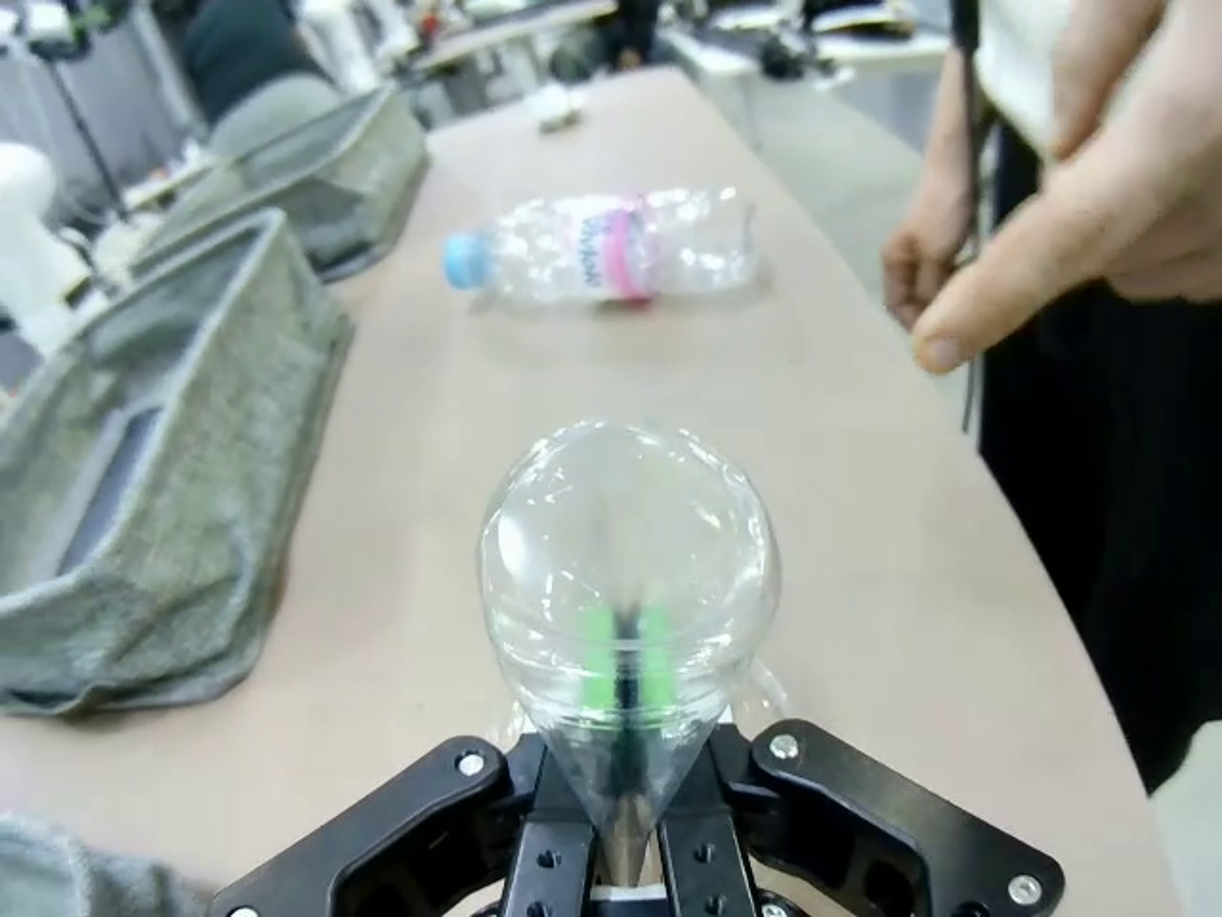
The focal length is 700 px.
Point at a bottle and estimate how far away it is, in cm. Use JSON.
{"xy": [663, 243], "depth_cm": 32.7}
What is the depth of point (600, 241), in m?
0.326
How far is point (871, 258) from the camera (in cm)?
190.9
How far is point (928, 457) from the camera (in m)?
0.232
